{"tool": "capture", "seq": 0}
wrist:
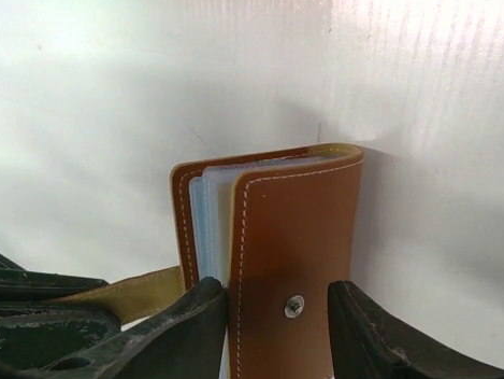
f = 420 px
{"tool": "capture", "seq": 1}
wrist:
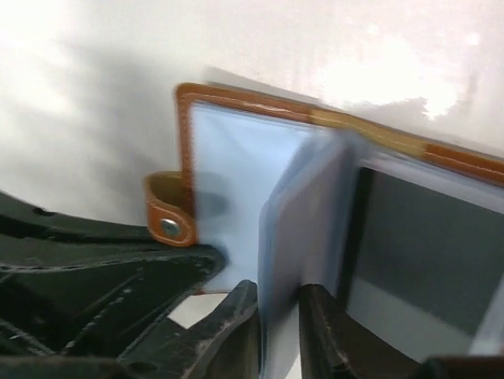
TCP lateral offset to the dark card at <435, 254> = right by 2 inches
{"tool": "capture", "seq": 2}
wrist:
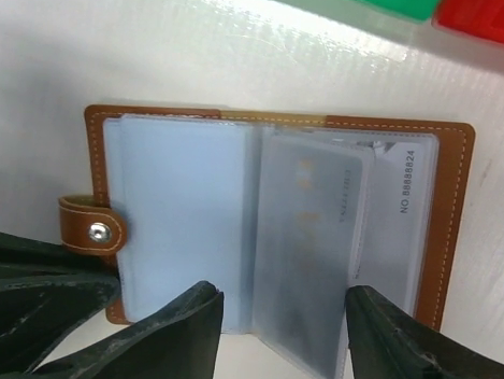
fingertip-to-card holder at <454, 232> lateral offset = right by 3 inches
